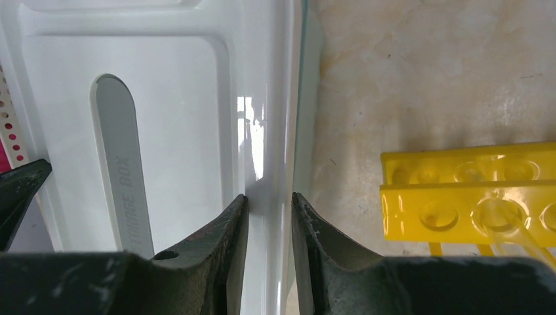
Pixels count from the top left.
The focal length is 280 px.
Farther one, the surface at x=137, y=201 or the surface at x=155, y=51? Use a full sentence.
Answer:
Of the two, the surface at x=137, y=201 and the surface at x=155, y=51, the farther is the surface at x=137, y=201.
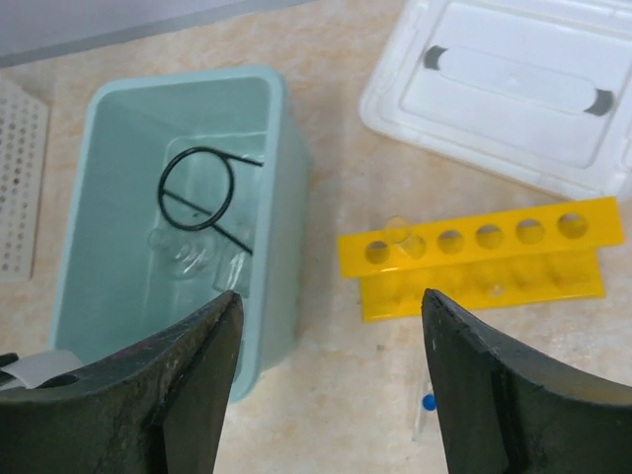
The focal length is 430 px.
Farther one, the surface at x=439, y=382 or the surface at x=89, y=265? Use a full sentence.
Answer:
Of the two, the surface at x=439, y=382 and the surface at x=89, y=265, the farther is the surface at x=89, y=265.
